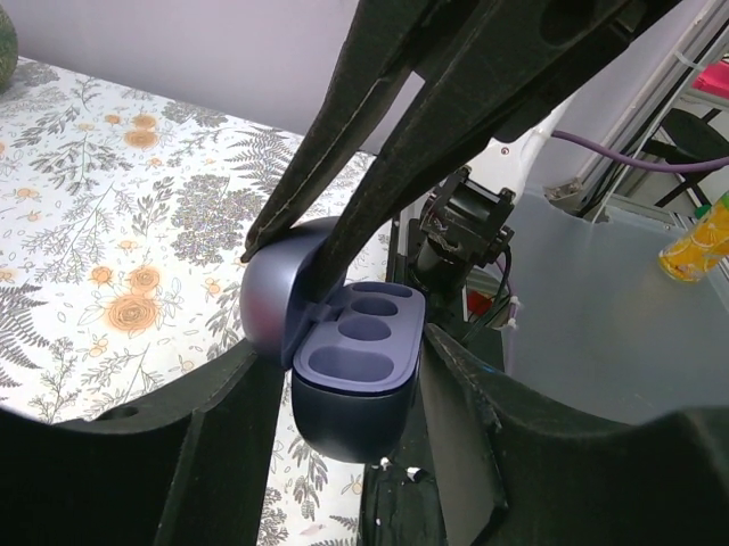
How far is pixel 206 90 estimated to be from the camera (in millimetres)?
682

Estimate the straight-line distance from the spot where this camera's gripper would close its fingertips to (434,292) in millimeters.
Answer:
368

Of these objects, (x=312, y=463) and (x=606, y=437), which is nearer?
(x=606, y=437)

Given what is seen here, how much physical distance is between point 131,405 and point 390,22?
3.37 inches

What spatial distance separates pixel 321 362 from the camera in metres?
0.101

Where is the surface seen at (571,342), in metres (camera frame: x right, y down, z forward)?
(0.254, 0.078, 0.524)

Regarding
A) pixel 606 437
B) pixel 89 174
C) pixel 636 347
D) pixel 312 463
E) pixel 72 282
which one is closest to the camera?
pixel 606 437

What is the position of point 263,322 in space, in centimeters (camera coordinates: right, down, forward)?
(-1.9, 1.0, 9.4)

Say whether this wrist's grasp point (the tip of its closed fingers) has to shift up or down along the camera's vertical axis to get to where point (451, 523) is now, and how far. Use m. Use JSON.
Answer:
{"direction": "down", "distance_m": 0.039}

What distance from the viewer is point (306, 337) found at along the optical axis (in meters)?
0.107

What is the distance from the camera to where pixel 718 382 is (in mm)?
540

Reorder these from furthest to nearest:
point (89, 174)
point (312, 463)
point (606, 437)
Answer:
point (89, 174) > point (312, 463) > point (606, 437)

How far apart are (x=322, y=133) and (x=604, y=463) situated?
7.7 cm

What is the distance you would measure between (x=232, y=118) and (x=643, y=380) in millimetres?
642

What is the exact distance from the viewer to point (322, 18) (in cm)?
59.3

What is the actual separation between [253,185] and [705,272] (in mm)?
653

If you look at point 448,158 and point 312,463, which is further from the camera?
point 312,463

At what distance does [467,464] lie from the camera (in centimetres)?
8.8

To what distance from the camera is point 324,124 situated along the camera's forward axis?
0.308 ft

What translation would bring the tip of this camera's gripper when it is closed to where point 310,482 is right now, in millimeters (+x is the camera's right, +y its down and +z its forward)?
(-34, 145, 202)

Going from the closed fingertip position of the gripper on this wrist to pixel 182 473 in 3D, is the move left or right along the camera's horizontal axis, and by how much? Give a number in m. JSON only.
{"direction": "left", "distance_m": 0.024}

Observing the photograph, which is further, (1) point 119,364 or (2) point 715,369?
(2) point 715,369

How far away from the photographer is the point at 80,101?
0.600 m

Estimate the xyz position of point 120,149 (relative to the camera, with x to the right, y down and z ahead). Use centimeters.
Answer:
(-29.5, -16.0, 55.6)

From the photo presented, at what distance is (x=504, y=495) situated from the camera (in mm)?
68

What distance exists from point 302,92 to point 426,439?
1.706 feet

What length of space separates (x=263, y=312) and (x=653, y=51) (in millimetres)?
710
